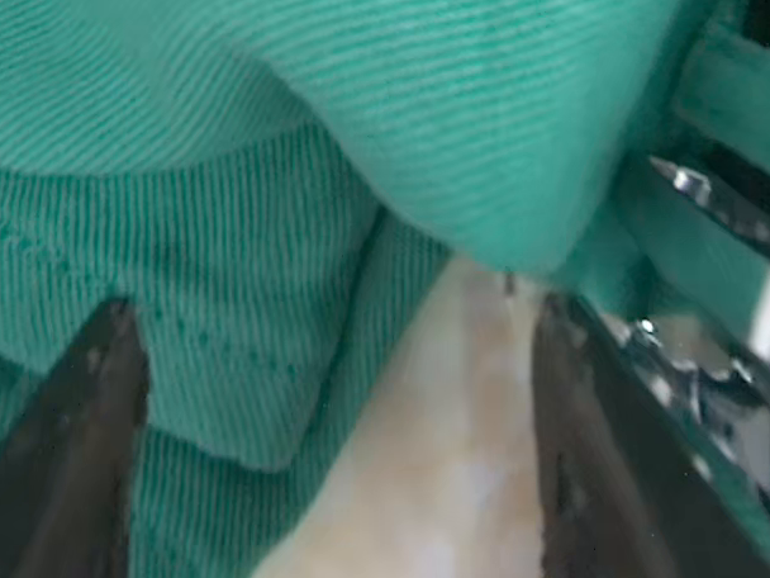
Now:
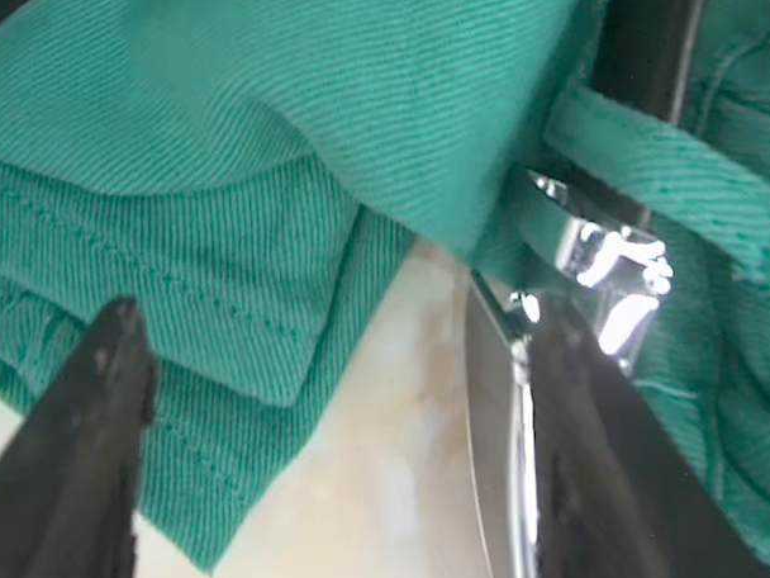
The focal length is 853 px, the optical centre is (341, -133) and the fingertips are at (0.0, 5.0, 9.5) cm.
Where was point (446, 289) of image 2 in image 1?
[503, 301]
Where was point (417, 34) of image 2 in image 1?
out of view
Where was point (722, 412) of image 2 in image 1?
out of view
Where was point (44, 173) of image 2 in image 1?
out of view
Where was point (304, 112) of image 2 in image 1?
[316, 71]
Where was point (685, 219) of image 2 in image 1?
out of view
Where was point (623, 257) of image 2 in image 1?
out of view
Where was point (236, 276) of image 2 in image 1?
[207, 289]
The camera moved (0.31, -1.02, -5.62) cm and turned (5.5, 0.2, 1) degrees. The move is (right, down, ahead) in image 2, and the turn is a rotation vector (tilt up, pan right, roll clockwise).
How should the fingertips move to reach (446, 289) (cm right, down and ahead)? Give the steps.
In image 1: (503, 301)
Lens distortion: small
Without the rotation = (503, 301) rotated by (-5.5, -0.2, -1) degrees = (518, 406)
Shift in y = 406 - 289 = 117 px
Pixels from centre = 406 - (-133) = 539 px
Depth = (focal length * move down - pixels from centre * move ahead) / shift = (853 * (-1.02) - 539 * (-5.62)) / 117 = (-870.06 - (-3029.18)) / 117 = 2159.12 / 117 = 18.5 cm
Right of the camera ~ 2.3 cm
Down from the camera ~ 8.6 cm
From the fingertips = (right, down, depth) - fingertips = (2.3, 8.6, 18.5) - (0.0, 5.0, 9.5) = (2.3, 3.6, 9.0) cm
Between the fingers? no
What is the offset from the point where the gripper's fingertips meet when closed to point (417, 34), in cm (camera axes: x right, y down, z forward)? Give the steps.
In image 1: out of view, so can't triangulate
Estimated depth ~ 15.2 cm
Right of the camera ~ 1.4 cm
Down from the camera ~ 2.8 cm
From the fingertips = (right, down, depth) - fingertips = (1.4, 2.8, 15.2) - (0.0, 5.0, 9.5) = (1.4, -2.2, 5.7) cm
Between the fingers? no
